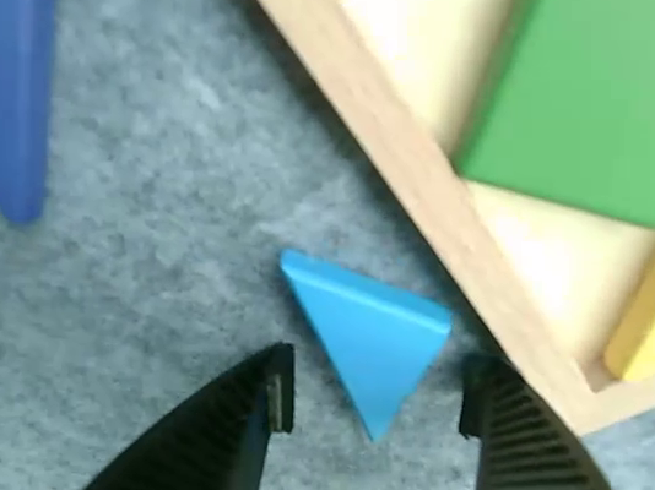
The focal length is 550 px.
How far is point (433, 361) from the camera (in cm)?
11.7
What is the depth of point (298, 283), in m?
0.099
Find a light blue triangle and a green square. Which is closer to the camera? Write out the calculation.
Light blue triangle: pixel (372, 331), depth ≈ 10.3 cm
Green square: pixel (593, 109), depth ≈ 7.9 cm
Depths: 7.9 < 10.3
Closer to the camera: green square
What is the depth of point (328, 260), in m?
0.106
